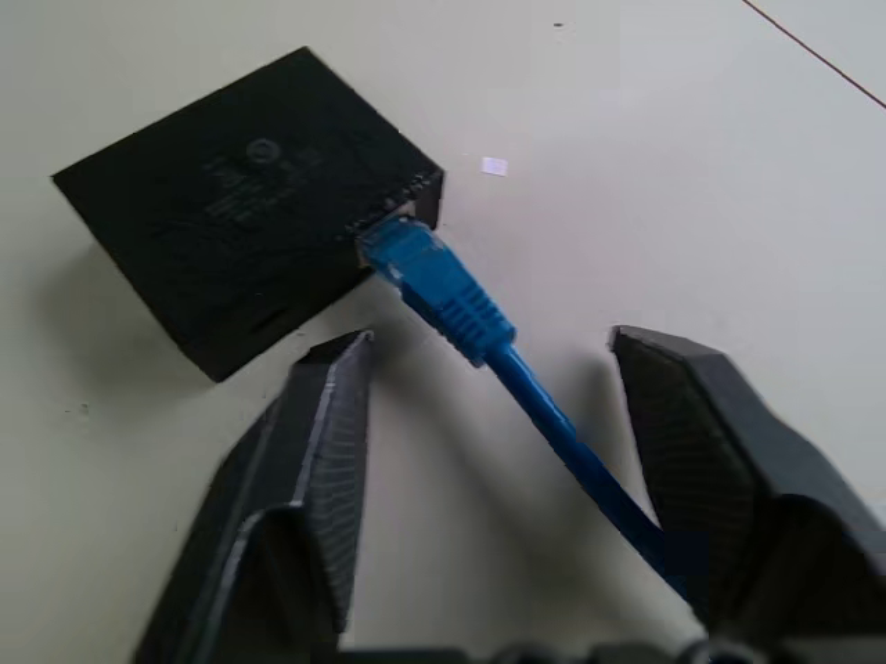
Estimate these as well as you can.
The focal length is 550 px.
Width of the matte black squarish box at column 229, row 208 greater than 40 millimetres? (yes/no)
yes
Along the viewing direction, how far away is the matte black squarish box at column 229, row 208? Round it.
around 10 centimetres
